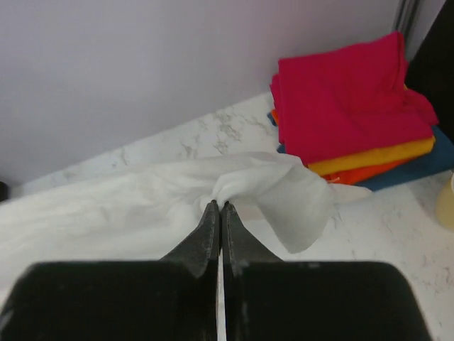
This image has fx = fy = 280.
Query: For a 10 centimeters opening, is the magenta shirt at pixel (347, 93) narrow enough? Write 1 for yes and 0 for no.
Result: 0
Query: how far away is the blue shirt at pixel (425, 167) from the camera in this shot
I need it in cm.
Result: 45.1 centimeters
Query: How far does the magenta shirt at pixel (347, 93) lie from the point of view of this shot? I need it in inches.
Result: 18.1 inches
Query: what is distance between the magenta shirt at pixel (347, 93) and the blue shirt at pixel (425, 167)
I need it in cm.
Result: 17.6 centimeters
